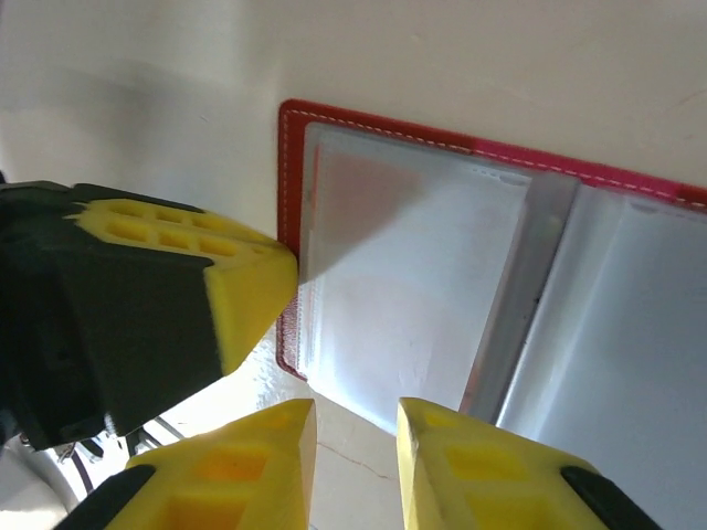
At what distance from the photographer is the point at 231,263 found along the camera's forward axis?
120mm

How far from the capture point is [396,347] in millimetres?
134

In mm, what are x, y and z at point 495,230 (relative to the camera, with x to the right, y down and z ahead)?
(34, -8, 103)

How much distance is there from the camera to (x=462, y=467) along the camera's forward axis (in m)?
0.07

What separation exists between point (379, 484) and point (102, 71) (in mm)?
205

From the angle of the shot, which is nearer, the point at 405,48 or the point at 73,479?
the point at 405,48

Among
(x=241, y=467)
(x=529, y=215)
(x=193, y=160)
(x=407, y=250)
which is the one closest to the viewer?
(x=241, y=467)

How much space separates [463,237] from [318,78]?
0.201 feet

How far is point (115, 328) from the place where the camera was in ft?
0.35

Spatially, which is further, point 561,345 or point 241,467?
point 561,345

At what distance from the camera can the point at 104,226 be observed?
4.46 inches

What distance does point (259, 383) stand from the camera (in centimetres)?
19.9

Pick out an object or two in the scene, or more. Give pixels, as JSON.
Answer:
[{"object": "clear pocket", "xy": [409, 287]}]

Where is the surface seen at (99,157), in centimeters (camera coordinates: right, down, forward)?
(-11.7, -5.0, 20.1)

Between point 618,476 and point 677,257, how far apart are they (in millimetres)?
59

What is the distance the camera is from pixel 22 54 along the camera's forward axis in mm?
205

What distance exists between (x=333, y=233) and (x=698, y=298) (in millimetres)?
90

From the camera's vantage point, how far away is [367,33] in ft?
0.36
